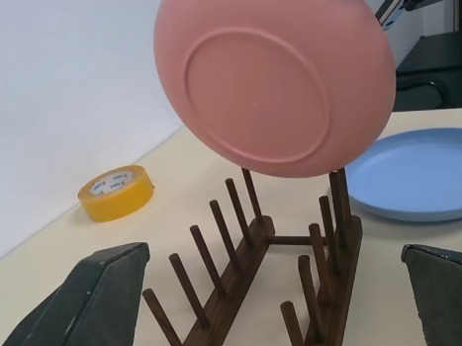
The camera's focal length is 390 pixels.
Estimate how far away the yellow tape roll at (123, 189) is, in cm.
56.3
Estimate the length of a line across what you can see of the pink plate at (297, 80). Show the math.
Physical span ≈ 15.3 cm
Edge pixels: (161, 80), (394, 80)
Apparent span = 394 − 161 = 233 px
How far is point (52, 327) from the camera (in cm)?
6.3
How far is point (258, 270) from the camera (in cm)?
38.5
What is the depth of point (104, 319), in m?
0.072
